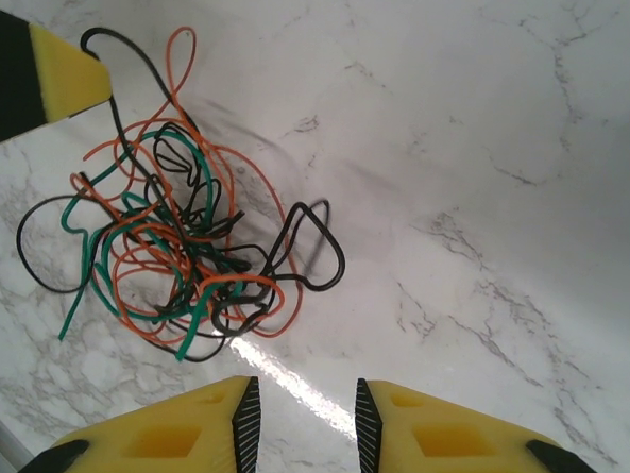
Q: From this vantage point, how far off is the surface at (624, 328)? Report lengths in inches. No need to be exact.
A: About 7 inches from the camera.
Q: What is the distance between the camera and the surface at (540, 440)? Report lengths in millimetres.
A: Maybe 65 millimetres.
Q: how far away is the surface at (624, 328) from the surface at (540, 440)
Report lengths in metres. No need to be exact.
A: Just about 0.14 metres.
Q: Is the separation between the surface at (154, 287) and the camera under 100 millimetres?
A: No.
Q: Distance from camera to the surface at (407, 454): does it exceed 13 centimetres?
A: No.
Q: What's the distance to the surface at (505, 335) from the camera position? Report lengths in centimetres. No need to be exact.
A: Roughly 19 centimetres.
